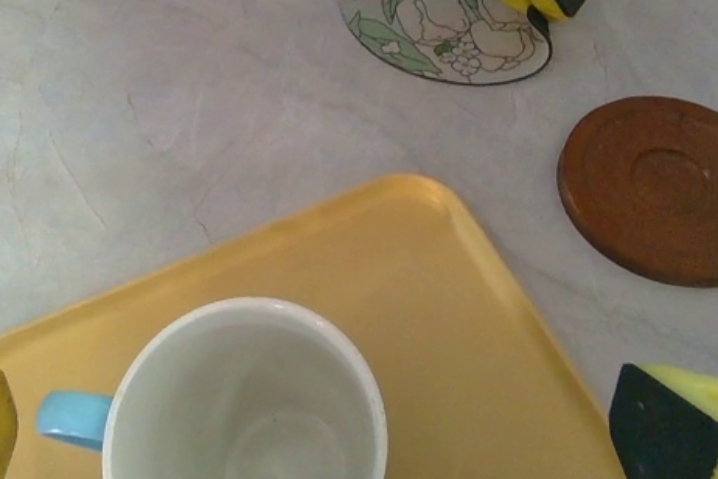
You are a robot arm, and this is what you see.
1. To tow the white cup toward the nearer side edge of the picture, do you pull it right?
no
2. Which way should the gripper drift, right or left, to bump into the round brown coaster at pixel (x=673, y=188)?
right
